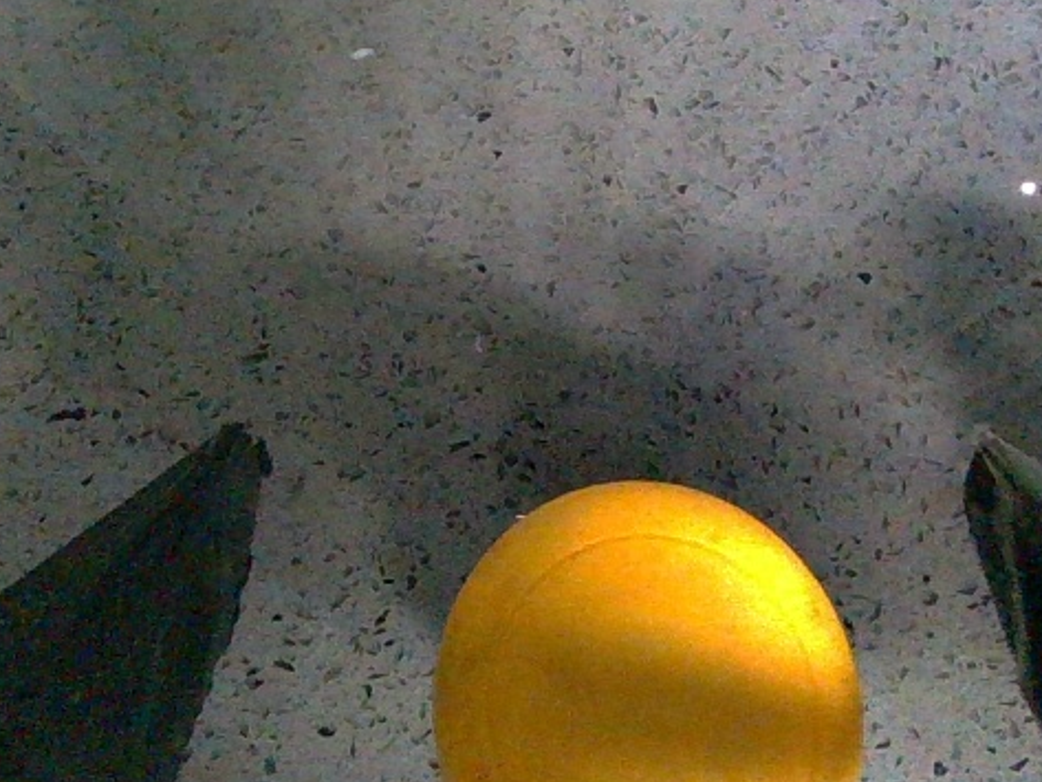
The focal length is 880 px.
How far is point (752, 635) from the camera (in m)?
0.08
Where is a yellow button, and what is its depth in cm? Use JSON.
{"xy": [644, 642], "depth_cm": 7.8}
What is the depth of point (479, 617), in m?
0.08
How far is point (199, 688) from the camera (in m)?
0.09
